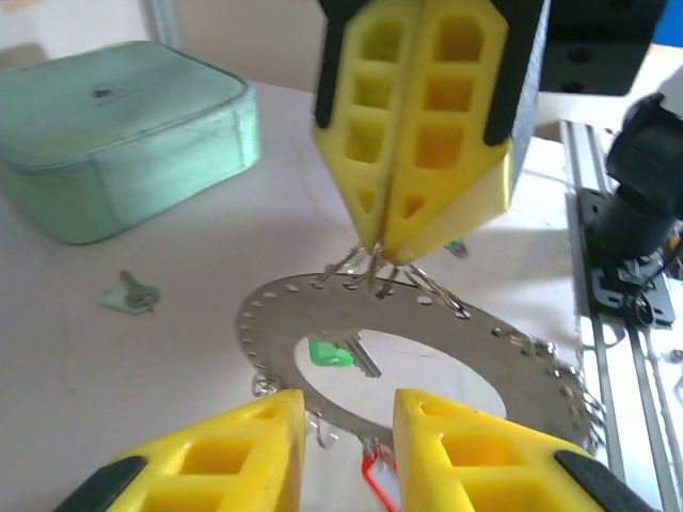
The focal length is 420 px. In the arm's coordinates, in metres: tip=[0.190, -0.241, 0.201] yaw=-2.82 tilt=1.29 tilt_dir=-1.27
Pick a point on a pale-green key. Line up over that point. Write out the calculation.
Pale-green key: at (128, 296)
Going straight down, the gripper lands: below the image
Offset right in the image ≈ -0.177 m
Offset up in the image ≈ 0.195 m
Image right, in the arm's axes = (cos(yaw), sin(yaw)) = (cos(-2.82), sin(-2.82)) = (-0.949, -0.316)
Image up, in the arm's axes = (-sin(yaw), cos(yaw)) = (0.316, -0.949)
Move = offset right × image right + offset up × image up = -0.177 × (-0.949, -0.316) + 0.195 × (0.316, -0.949) = (0.230, -0.129) m
Goal = tip + move = (0.190, -0.241) + (0.230, -0.129) = (0.420, -0.370) m
Distance to move = √(0.230² + (-0.129)²) = 0.264 m
Lined up to begin with (within 0.02 m)? 0.264 ≥ 0.02, so no
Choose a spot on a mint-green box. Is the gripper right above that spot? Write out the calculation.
Mint-green box: at (117, 139)
Going straight down, the gripper lands: below the image
Offset right in the image ≈ -0.200 m
Offset up in the image ≈ 0.303 m
Image right, in the arm's axes = (cos(yaw), sin(yaw)) = (cos(-2.82), sin(-2.82)) = (-0.949, -0.316)
Image up, in the arm's axes = (-sin(yaw), cos(yaw)) = (0.316, -0.949)
Move = offset right × image right + offset up × image up = -0.200 × (-0.949, -0.316) + 0.303 × (0.316, -0.949) = (0.286, -0.224) m
Goal = tip + move = (0.190, -0.241) + (0.286, -0.224) = (0.476, -0.465) m
Distance to move = √(0.286² + (-0.224)²) = 0.363 m
Lined up (within 0.02 m)? 0.363 ≥ 0.02, so no
